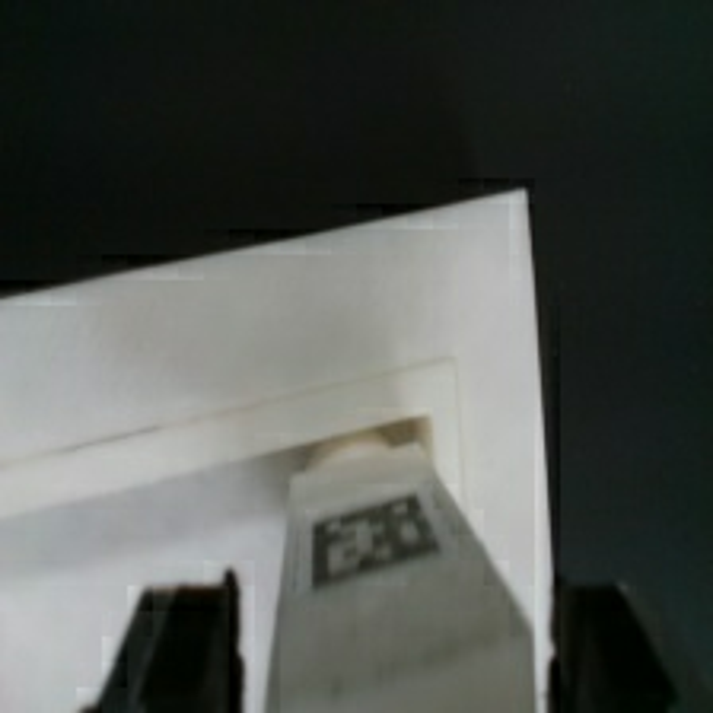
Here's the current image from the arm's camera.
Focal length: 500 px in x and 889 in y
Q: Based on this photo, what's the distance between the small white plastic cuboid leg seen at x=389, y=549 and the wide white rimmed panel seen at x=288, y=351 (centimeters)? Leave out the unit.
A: 5.0
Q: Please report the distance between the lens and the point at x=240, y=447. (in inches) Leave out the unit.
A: 4.6
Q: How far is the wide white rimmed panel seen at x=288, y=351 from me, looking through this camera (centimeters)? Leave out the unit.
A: 11.7
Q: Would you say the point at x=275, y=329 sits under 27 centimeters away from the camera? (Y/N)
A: Y
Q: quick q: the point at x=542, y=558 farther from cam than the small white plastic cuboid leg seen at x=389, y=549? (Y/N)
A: Y
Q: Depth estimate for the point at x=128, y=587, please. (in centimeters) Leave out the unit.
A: 14.2
